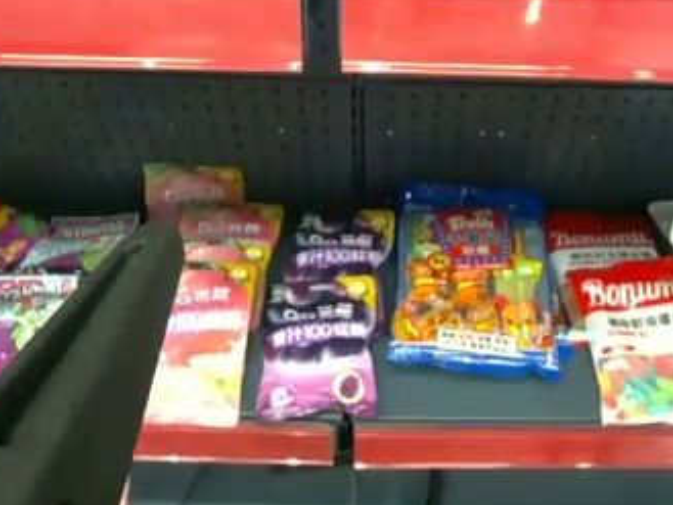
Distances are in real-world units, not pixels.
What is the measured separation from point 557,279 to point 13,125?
602 millimetres

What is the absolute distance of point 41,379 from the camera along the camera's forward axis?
0.298ft

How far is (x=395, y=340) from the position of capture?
2.038ft

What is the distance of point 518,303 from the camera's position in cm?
64.5

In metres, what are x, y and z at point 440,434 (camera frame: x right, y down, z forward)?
(0.097, 0.166, 0.591)

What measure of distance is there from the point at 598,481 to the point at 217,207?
26.14 inches

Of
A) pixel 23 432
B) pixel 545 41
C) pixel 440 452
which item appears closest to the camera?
pixel 23 432

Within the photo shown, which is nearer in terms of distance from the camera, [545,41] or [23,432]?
[23,432]

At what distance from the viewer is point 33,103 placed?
0.728 meters

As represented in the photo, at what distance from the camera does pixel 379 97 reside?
686 mm

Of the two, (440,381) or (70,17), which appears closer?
(70,17)

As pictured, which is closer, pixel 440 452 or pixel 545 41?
pixel 545 41

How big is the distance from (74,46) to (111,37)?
0.019 m

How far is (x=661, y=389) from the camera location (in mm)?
591

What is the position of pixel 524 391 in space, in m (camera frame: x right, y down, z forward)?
(0.179, 0.131, 0.607)

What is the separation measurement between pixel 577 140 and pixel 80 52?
540mm

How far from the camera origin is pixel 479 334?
620mm

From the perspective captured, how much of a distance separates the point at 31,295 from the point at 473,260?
442 millimetres

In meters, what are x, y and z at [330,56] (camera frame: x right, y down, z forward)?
(-0.001, -0.092, 0.318)

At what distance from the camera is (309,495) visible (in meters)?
0.950

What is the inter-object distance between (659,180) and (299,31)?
578 millimetres

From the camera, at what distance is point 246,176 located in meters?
0.778

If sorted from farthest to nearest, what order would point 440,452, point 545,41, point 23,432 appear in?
point 440,452 → point 545,41 → point 23,432
